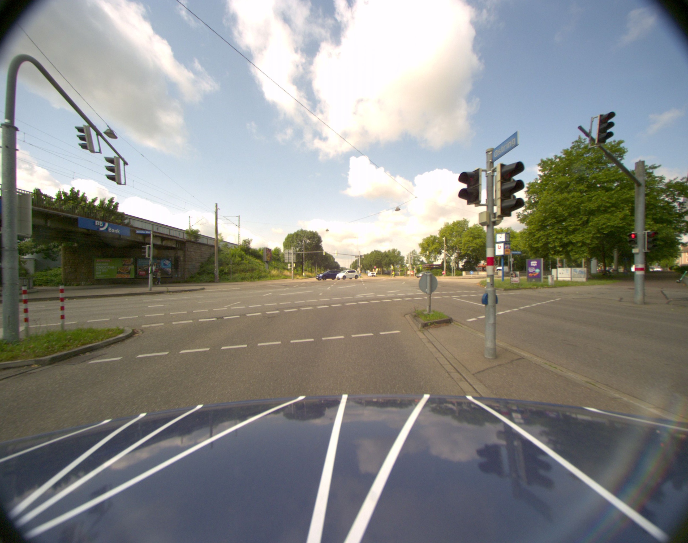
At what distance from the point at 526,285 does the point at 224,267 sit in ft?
131

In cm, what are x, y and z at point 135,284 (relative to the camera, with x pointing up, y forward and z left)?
(-128, 3105, 2702)

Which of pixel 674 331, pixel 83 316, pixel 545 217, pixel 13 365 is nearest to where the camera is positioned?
pixel 13 365

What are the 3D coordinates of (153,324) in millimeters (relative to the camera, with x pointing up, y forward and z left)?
(-1607, 7719, 6132)

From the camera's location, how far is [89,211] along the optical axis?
3895 cm

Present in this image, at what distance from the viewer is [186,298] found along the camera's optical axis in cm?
1470

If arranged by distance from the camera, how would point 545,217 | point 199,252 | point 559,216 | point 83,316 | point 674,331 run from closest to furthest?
point 674,331 → point 83,316 → point 559,216 → point 545,217 → point 199,252

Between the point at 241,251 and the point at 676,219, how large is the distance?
55802 mm

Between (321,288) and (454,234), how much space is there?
62.3 m

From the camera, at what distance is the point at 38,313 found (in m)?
5.02

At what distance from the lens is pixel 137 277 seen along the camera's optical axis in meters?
31.1

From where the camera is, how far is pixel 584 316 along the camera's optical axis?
899 cm

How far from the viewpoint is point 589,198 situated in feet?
82.9

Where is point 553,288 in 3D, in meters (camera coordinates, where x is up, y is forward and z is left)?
(-1.04, 17.30, -14.88)

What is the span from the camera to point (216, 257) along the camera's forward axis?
35231mm

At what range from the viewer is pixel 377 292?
19.0 m

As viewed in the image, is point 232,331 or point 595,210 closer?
point 232,331

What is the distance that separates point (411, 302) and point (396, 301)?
976 mm

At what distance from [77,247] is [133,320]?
102 ft

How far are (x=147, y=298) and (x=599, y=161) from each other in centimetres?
1976

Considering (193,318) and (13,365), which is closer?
(13,365)

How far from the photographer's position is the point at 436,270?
2801 inches

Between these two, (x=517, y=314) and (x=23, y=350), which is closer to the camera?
(x=23, y=350)
